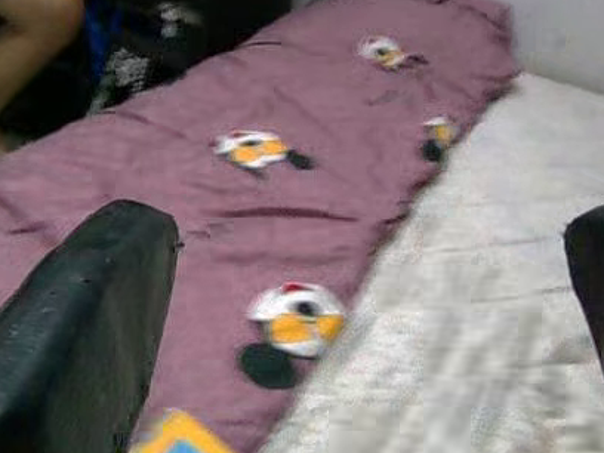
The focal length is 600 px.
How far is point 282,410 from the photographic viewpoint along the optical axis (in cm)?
51.4

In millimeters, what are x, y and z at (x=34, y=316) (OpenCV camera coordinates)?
(-28, 9, 65)

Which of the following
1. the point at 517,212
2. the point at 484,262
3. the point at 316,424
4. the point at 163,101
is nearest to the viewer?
the point at 316,424

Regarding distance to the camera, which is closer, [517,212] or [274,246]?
[274,246]

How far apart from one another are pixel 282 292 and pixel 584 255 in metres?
0.522

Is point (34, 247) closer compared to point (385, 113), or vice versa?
point (34, 247)

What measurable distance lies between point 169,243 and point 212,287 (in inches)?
20.07

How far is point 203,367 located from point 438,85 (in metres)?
0.755

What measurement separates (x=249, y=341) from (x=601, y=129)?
2.859 ft

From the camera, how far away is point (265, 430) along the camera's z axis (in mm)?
499

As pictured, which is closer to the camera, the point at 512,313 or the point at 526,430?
the point at 526,430

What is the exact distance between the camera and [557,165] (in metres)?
0.960

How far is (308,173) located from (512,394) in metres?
0.382

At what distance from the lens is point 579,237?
0.322 ft

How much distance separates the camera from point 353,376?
0.564m

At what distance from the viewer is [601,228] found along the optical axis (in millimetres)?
90

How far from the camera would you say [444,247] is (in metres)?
0.742

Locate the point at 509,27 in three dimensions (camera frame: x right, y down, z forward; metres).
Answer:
(0.453, -0.432, 1.275)

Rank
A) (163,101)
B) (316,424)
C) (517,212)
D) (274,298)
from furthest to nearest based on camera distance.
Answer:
(163,101)
(517,212)
(274,298)
(316,424)

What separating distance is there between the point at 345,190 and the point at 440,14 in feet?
2.185

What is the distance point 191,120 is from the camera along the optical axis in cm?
89.5

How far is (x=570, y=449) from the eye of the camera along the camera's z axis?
521 mm

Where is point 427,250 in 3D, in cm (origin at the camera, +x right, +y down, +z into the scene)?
(15.2, 3.0, 73.3)
